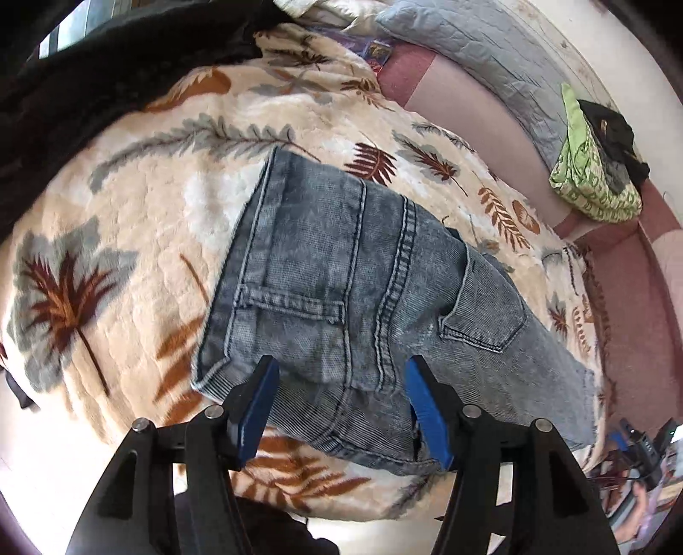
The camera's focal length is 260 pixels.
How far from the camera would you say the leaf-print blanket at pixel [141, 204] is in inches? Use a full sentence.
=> The z-distance from the camera to the leaf-print blanket at pixel [141, 204] is 5.8 inches.
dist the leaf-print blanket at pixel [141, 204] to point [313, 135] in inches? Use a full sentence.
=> The direct distance between the leaf-print blanket at pixel [141, 204] and point [313, 135] works out to 7.6 inches.
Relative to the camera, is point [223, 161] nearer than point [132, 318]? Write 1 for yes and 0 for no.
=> 0
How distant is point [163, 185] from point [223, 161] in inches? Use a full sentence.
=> Point [223, 161] and point [163, 185] sit about 2.3 inches from each other.
